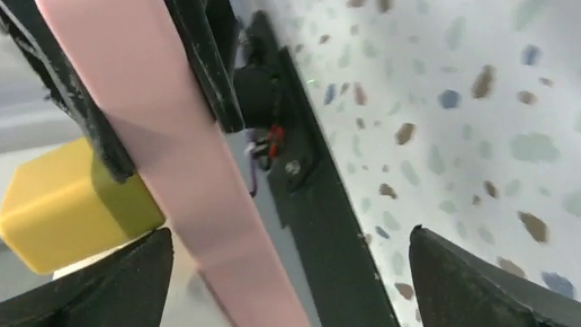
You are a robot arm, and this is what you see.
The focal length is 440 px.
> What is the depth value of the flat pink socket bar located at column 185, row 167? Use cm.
Roughly 13.0 cm from the viewpoint.
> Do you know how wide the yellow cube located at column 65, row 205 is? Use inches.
It's about 1.7 in across.
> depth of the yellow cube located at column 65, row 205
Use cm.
About 12.9 cm from the camera.
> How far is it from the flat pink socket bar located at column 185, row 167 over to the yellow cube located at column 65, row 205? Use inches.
Looks like 1.4 in.
